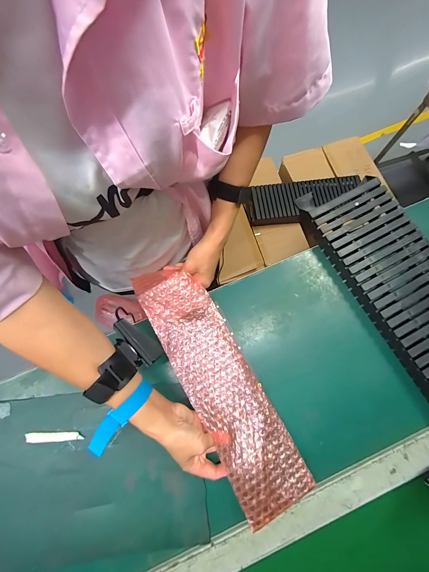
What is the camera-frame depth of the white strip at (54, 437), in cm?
36.5
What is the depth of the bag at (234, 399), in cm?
36.4
